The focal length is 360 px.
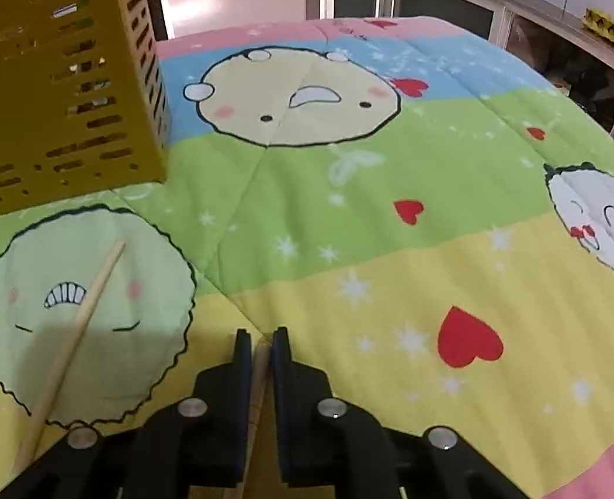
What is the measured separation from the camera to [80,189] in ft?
0.573

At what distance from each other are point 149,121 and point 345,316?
13.2cm

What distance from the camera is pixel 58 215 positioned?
6.44 inches

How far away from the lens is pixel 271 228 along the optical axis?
0.523 ft

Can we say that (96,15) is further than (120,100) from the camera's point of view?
No

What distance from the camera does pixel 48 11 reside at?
9.9cm

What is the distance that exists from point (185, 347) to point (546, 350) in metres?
0.145

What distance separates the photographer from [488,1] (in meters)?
0.878

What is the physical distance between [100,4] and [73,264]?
12.1 cm

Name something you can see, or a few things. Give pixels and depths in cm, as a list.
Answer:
- yellow slotted utensil holder [36,94]: 12.6 cm

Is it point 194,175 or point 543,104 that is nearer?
point 194,175

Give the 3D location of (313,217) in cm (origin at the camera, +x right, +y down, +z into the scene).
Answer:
(0.3, -1.4, 16.2)

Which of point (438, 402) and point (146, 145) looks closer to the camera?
point (438, 402)

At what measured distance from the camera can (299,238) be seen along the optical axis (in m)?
0.156

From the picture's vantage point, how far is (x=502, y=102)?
231 millimetres

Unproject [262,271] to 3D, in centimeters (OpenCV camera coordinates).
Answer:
(-1.8, 0.9, 14.6)

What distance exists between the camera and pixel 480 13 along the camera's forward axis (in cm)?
93.6
